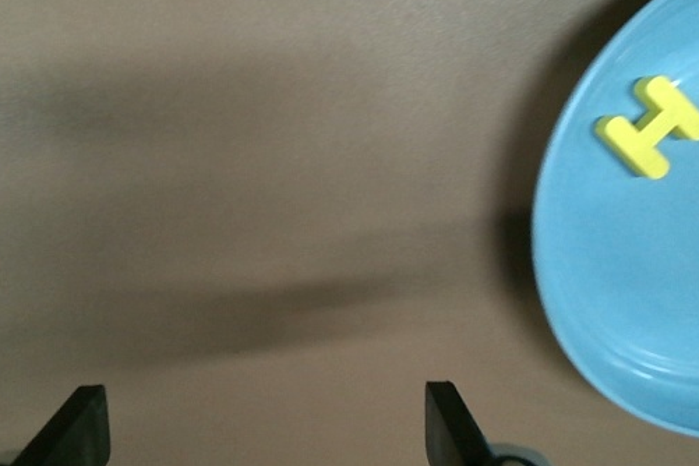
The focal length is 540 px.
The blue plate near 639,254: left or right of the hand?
Right.

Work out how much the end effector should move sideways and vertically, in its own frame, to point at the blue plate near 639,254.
Right 0.150 m / up 0.028 m.

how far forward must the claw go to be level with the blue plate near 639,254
0.059 m.

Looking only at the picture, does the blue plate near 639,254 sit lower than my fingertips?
No.

